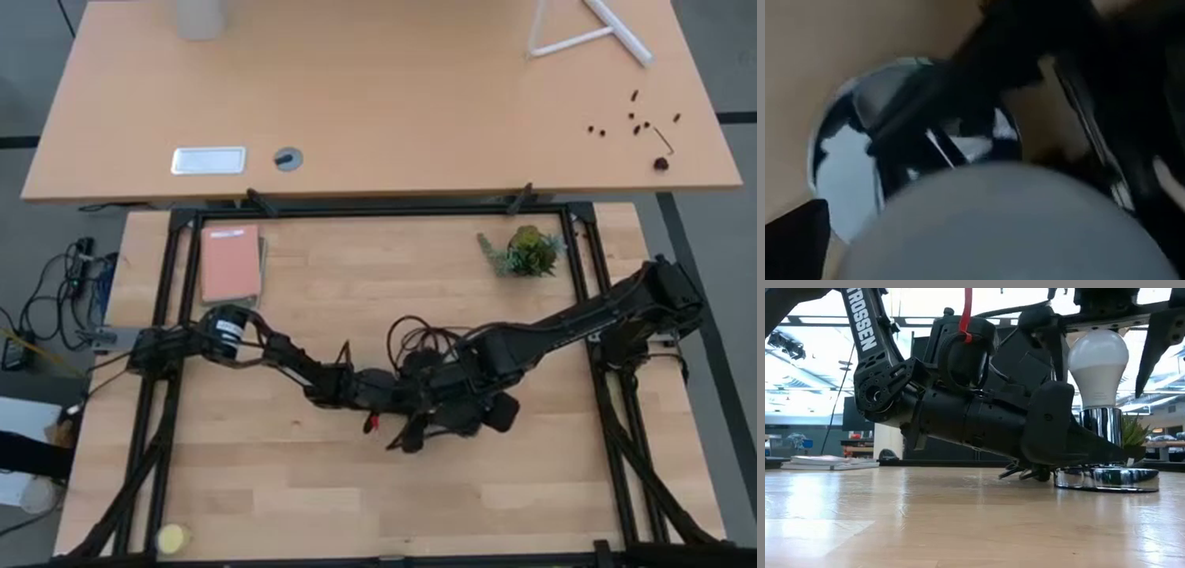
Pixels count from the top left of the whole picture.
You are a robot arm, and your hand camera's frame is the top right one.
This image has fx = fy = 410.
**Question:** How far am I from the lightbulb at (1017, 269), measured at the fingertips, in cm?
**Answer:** ~4.9 centimeters

